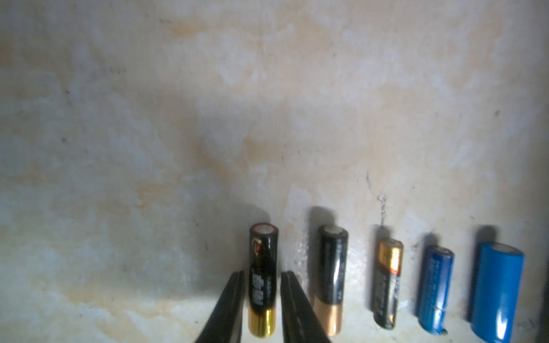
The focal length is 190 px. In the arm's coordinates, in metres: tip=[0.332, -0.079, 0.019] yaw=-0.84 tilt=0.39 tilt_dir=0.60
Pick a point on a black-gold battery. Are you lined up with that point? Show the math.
Black-gold battery: pixel (264, 246)
Spot straight below the gripper: (268, 280)
Error right in the picture ≈ -0.003 m
Error up in the picture ≈ 0.020 m
Picture right, in the arm's axes = (cos(yaw), sin(yaw)) = (cos(-0.84), sin(-0.84)) = (0.667, -0.745)
Picture up, in the arm's axes = (-sin(yaw), cos(yaw)) = (0.745, 0.667)
Move = error right × picture right + error up × picture up = -0.003 × (0.667, -0.745) + 0.020 × (0.745, 0.667) = (0.013, 0.016) m
Goal = tip + move = (0.332, -0.079) + (0.013, 0.016) = (0.345, -0.063) m
Length of the move = √(0.013² + 0.016²) = 0.021 m
Lined up (within 0.02 m)? 0.021 ≥ 0.02, so no
